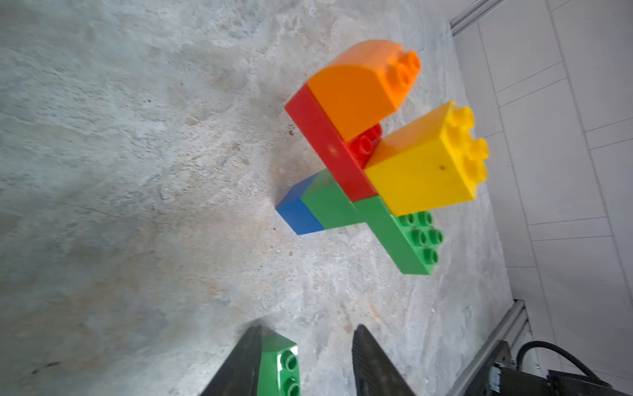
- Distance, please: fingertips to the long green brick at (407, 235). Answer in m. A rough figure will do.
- 0.08 m.
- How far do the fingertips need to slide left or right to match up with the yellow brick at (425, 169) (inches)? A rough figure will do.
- Right: 2 in.
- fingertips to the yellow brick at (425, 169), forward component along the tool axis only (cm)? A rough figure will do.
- 3 cm.
